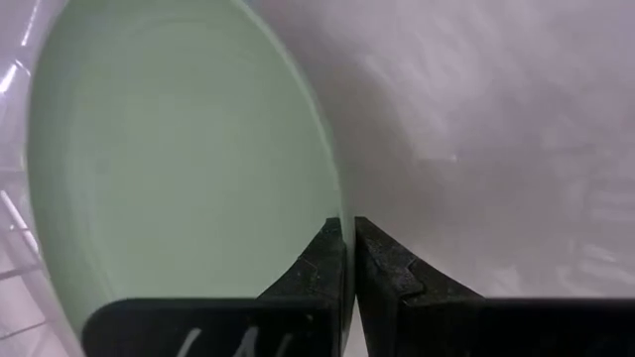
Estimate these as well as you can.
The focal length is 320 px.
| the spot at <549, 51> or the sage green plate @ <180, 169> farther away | the sage green plate @ <180, 169> |
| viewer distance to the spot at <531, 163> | 4.3 inches |
